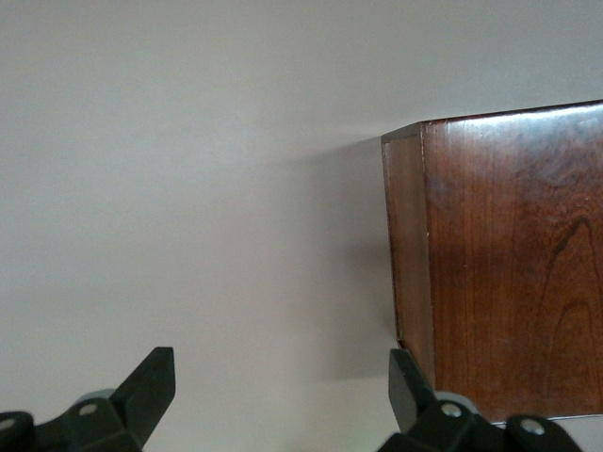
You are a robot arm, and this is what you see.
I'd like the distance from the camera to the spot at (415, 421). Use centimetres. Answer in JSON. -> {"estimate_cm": 11.5}
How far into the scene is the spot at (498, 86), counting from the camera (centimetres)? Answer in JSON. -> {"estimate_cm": 54.9}
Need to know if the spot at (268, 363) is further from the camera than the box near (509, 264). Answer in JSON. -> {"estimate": true}
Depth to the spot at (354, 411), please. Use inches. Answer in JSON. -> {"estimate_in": 25.6}
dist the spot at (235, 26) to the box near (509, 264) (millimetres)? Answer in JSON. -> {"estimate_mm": 492}
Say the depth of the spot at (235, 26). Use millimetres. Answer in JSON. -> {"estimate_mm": 541}
